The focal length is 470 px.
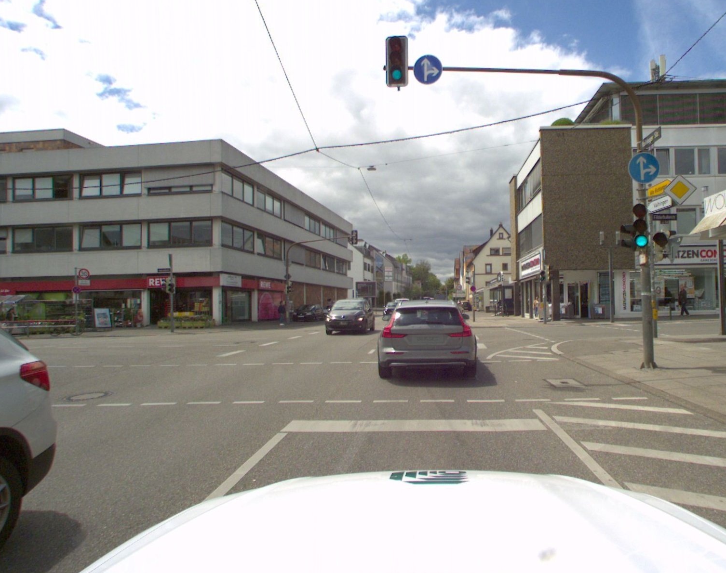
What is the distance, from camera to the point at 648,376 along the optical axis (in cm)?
749

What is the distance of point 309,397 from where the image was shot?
24.2ft

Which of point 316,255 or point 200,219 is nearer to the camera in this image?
point 200,219

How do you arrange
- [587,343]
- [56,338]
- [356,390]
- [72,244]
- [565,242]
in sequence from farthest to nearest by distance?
[72,244]
[565,242]
[587,343]
[356,390]
[56,338]

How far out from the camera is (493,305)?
4933 cm

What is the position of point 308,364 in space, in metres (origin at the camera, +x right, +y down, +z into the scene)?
(-1.21, 1.82, 11.18)

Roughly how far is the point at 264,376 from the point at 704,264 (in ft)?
83.5

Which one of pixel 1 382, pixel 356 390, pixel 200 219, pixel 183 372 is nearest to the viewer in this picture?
pixel 1 382

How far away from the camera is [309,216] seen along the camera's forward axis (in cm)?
5034

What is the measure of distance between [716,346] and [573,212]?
1642cm

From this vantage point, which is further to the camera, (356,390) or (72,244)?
(72,244)

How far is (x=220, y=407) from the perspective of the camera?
6972 millimetres

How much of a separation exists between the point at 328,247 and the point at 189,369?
4316cm

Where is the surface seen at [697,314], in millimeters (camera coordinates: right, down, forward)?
(18663, 1532, 23849)

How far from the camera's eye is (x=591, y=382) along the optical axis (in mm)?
7620

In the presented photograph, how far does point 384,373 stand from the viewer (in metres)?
8.41

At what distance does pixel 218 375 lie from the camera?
10145 millimetres

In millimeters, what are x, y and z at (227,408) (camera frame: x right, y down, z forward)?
(-1874, 1705, 6893)

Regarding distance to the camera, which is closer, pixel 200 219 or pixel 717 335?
pixel 717 335

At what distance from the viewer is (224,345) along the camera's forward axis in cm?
1777

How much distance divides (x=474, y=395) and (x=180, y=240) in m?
35.1

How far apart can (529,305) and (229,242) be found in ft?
78.1

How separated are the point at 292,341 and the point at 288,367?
24.6 ft
